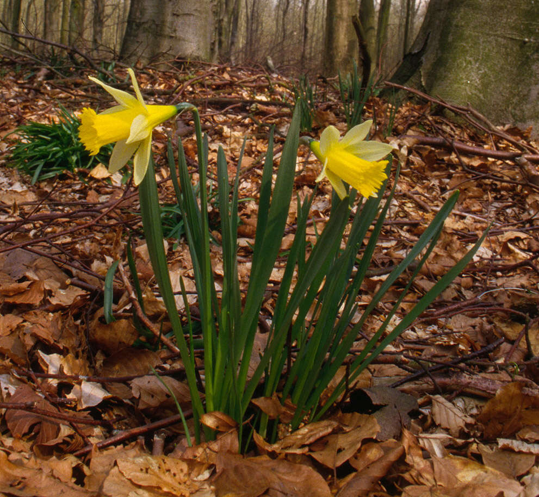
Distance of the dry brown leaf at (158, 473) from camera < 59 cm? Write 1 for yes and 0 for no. 1
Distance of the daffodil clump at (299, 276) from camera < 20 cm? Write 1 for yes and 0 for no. 0
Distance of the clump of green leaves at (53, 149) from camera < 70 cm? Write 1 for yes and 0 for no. 0
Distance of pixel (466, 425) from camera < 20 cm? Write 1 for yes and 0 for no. 0
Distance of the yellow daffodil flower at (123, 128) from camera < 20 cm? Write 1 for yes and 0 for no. 0
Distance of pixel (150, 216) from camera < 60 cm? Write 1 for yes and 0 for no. 1
